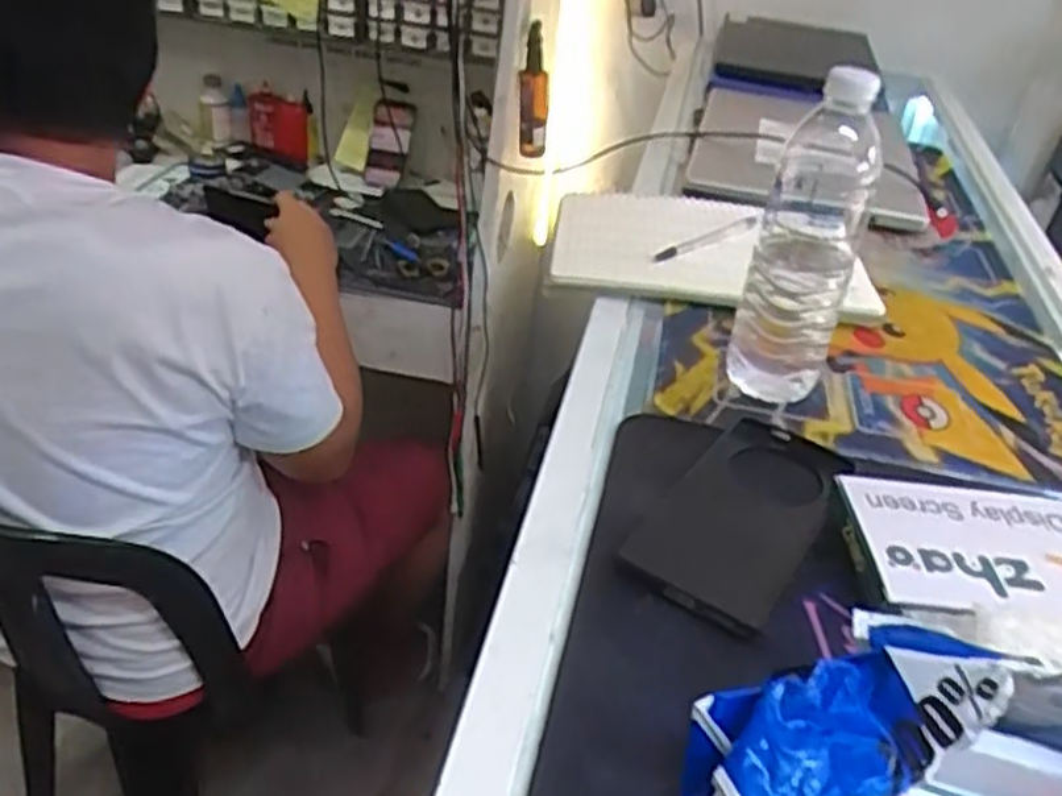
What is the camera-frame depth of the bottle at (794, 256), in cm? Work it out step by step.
Opposite edges: (859, 67), (764, 402)
Actual size across the view ≈ 21.9 cm
Size in pixels = √((859 − 764)² + (402 − 67)²) = 348 px
Focal length ≈ 950 px
Distance from the camera = focal length × actual size / size in pixels = 950 × 21.9 / 348 = 59.8 cm
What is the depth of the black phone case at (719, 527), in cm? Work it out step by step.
Opposite edges: (787, 432), (680, 606)
Actual size across the view ≈ 11.2 cm
Size in pixels = √((787 − 680)² + (606 − 432)²) = 204 px
Distance from the camera = focal length × actual size / size in pixels = 950 × 11.2 / 204 = 52.2 cm
